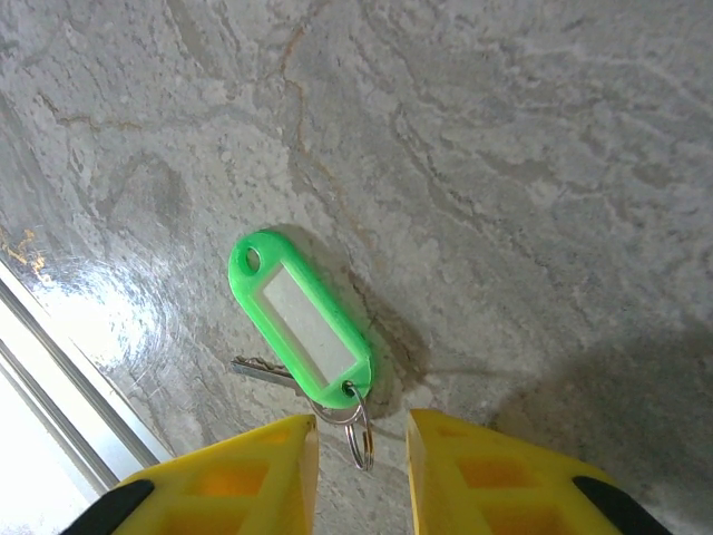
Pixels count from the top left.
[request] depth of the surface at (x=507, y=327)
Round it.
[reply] The depth is 8 cm.
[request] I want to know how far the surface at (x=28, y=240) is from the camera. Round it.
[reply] Looks like 16 cm.
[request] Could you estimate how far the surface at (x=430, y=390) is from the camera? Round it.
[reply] Maybe 10 cm.
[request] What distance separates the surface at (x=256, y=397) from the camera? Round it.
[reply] Roughly 12 cm from the viewpoint.
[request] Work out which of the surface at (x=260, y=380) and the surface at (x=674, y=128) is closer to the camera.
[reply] It looks like the surface at (x=674, y=128) is nearer.
